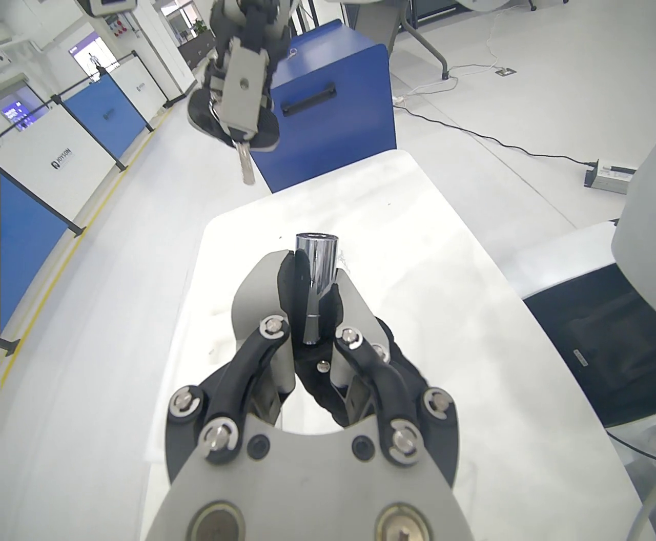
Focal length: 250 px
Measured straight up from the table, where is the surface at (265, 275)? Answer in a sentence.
Measured up from the table, the surface at (265, 275) is at 28.9 cm.
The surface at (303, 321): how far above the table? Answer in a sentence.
The surface at (303, 321) is 26.8 cm above the table.
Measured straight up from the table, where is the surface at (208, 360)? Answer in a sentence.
Relative to the table, the height of the surface at (208, 360) is 2.3 cm.
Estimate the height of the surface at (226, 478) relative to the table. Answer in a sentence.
Relative to the table, the height of the surface at (226, 478) is 30.0 cm.
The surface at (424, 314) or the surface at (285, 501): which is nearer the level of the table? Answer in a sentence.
The one that's lower is the surface at (424, 314).
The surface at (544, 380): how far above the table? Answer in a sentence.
The surface at (544, 380) is 0.0 cm above the table.
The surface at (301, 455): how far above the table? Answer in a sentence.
Relative to the table, the height of the surface at (301, 455) is 29.3 cm.
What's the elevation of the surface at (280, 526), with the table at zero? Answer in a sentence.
Relative to the table, the height of the surface at (280, 526) is 29.8 cm.
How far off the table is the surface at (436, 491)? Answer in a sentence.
Relative to the table, the height of the surface at (436, 491) is 28.5 cm.
